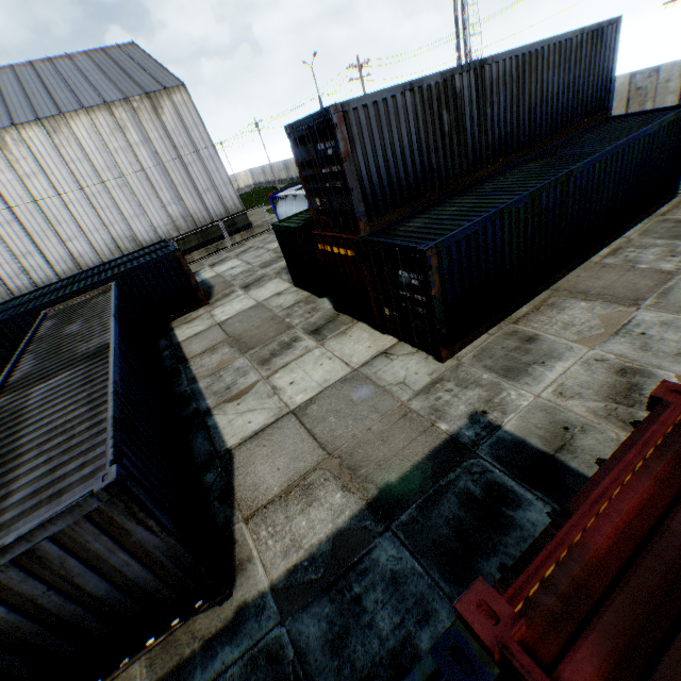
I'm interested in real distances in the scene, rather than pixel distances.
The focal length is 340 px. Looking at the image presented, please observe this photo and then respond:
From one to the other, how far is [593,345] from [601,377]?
1084 millimetres

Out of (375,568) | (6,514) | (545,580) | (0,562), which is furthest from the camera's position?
(375,568)

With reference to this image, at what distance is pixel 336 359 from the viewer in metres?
10.0

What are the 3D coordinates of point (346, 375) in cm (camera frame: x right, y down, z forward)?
(16, 94, 927)

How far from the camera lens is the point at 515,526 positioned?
5.06m

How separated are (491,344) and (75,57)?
4214 centimetres

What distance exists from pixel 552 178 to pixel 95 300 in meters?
14.8

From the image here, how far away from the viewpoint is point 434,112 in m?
9.06

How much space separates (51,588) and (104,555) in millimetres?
563

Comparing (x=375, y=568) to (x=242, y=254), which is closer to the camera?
(x=375, y=568)

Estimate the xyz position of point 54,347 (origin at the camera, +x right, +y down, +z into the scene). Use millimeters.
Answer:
(-7538, 182, 8984)

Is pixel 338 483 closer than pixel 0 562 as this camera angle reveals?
No

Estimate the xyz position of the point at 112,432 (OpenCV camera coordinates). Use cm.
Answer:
(-311, 125, 464)

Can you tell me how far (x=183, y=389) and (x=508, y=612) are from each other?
10.9m

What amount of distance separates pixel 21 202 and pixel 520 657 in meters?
32.5

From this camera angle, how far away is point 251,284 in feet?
59.4

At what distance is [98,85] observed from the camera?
85.4 ft

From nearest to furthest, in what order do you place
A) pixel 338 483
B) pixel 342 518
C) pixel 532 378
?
pixel 342 518 < pixel 338 483 < pixel 532 378

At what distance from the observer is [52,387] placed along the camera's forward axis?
22.2 ft

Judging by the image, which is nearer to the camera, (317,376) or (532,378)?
(532,378)

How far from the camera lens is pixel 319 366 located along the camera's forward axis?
392 inches

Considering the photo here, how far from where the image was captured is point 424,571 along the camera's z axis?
4906 mm

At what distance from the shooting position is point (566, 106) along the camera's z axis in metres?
11.8
